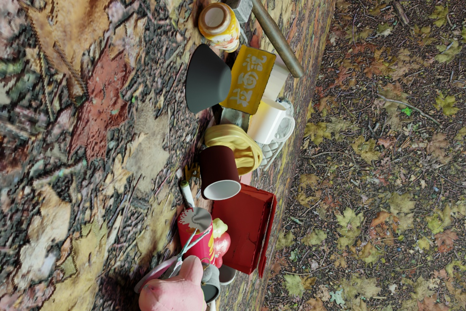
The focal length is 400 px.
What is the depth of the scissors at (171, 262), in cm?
70.5
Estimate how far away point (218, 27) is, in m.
0.649
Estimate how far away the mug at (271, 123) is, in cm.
94.6
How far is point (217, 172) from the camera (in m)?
0.752
